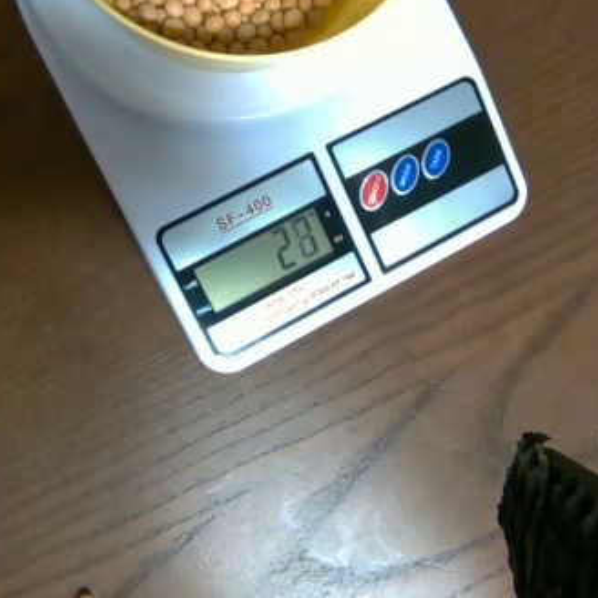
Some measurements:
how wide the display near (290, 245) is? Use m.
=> roughly 0.018 m
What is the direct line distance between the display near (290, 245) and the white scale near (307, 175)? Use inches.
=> Somewhere around 1.1 in.
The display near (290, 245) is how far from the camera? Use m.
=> The display near (290, 245) sits about 0.227 m away.
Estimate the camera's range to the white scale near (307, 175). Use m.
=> It's roughly 0.226 m from the lens.
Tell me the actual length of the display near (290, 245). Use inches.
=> close to 2.0 in
